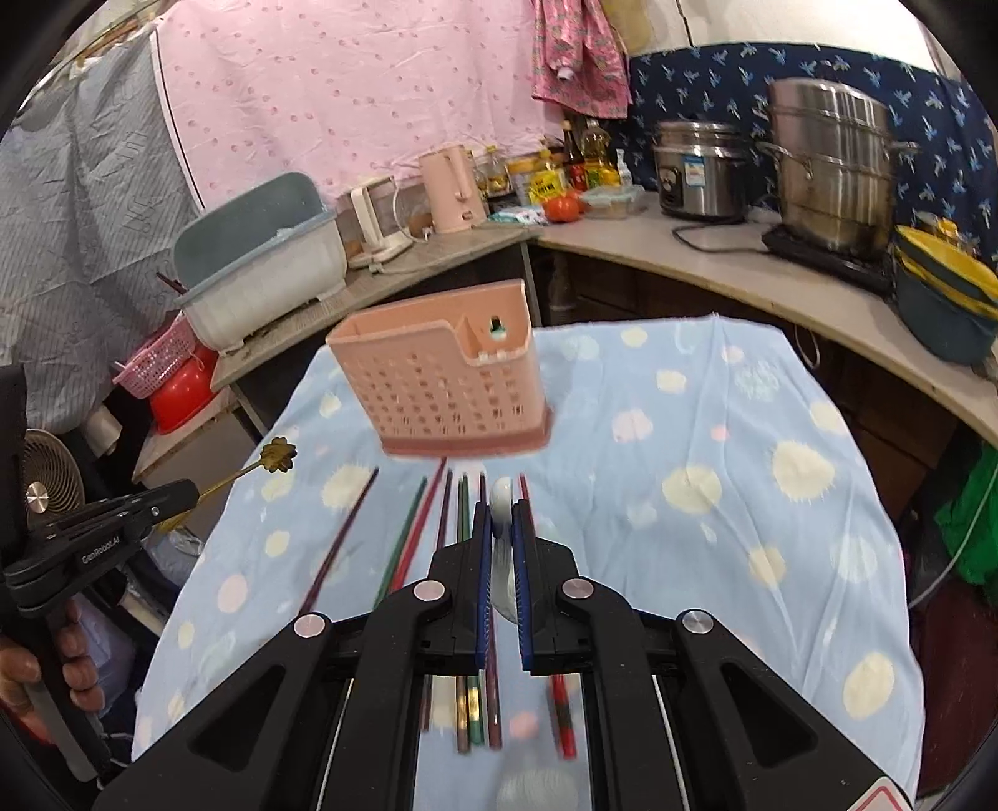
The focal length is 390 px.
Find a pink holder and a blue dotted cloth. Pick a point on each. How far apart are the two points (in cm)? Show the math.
Pink holder: at (445, 373), depth ≈ 32.5 cm
Blue dotted cloth: at (698, 474), depth ≈ 29.6 cm
Gap across the image ≈ 23.1 cm
Depth gap = 32.5 − 29.6 = 2.9 cm
Straight-line distance = √(gap across the image² + depth gap²) = √(23.1² + 2.9²) = 23.3 cm
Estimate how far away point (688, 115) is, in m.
0.793
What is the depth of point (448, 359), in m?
0.315
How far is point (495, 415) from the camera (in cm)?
35.4
